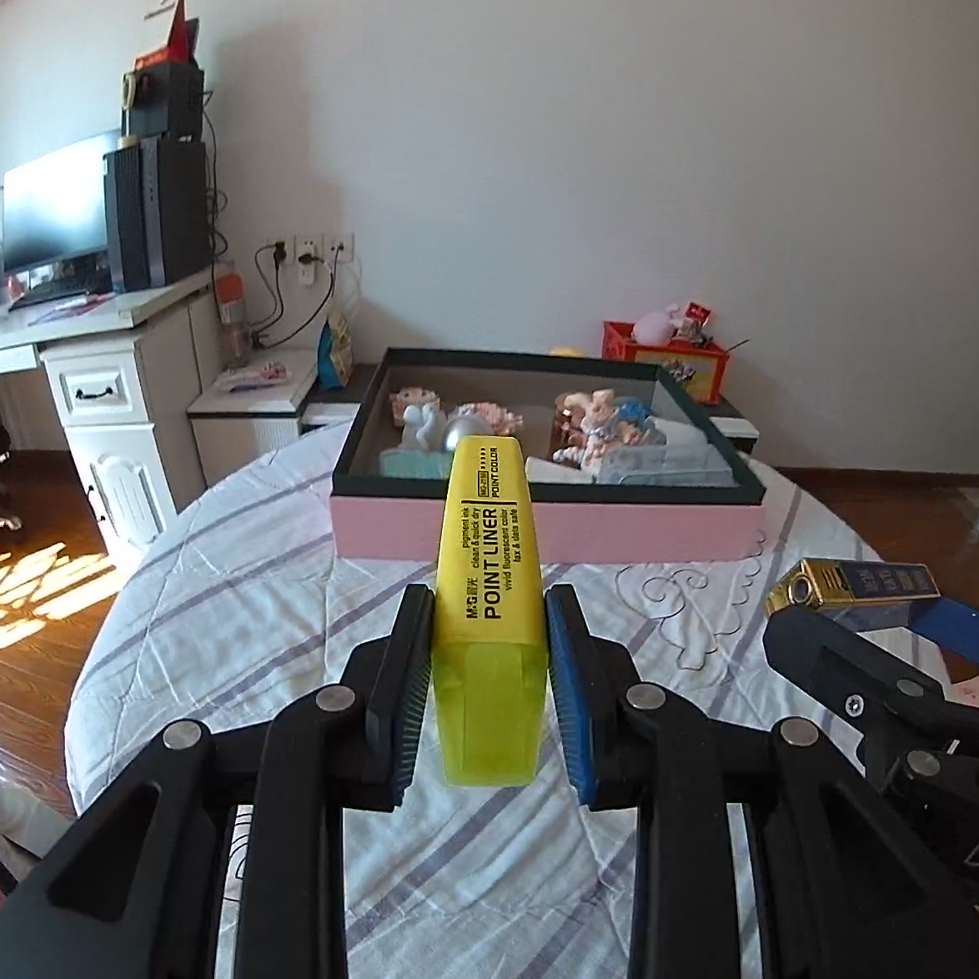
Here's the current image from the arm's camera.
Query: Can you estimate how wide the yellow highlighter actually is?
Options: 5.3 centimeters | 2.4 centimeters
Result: 2.4 centimeters
